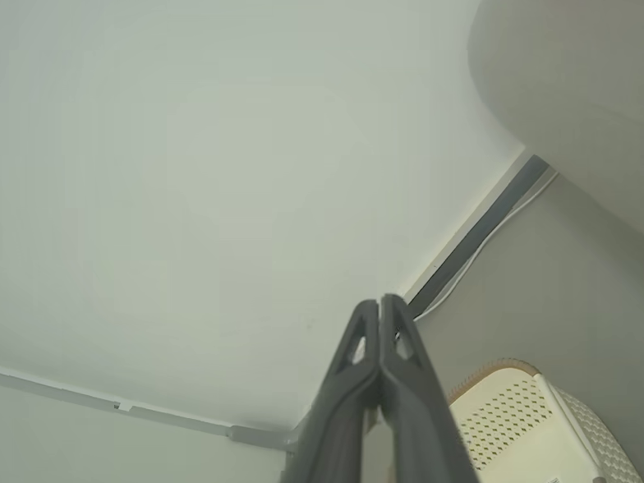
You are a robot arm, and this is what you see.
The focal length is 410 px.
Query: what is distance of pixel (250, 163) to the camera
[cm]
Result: Pixel (250, 163) sits about 71.3 centimetres away.
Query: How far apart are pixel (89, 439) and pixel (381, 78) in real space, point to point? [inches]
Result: approx 36.7 inches
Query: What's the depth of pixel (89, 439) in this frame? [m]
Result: I'd estimate 0.893 metres.
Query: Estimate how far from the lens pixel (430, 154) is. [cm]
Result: 72.5 centimetres or so.
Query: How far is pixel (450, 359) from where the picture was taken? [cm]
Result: Approximately 75.2 centimetres.
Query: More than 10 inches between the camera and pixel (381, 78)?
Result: Yes.
